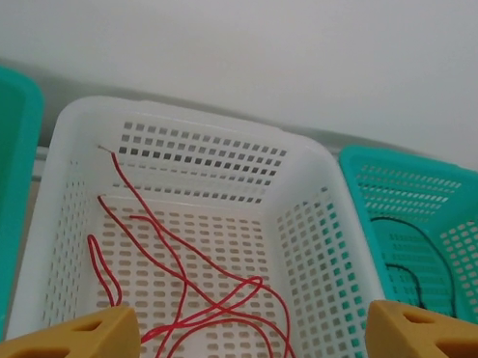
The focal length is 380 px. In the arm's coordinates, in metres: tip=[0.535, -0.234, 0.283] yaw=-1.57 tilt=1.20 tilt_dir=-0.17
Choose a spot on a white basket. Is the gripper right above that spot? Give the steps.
White basket: at (183, 113)
Where the gripper would land: below the image
Error right in the image ≈ -0.004 m
Error up in the image ≈ 0.238 m
Image right, in the arm's axes = (cos(yaw), sin(yaw)) = (cos(-1.57), sin(-1.57)) = (0.001, -1.000)
Image up, in the arm's axes = (-sin(yaw), cos(yaw)) = (1.000, 0.001)
Move = error right × image right + error up × image up = -0.004 × (0.001, -1.000) + 0.238 × (1.000, 0.001) = (0.238, 0.004) m
Goal = tip + move = (0.535, -0.234) + (0.238, 0.004) = (0.773, -0.230) m
Length of the move = √(0.238² + 0.004²) = 0.238 m
Lined up (within 0.02 m)? 0.238 ≥ 0.02, so no
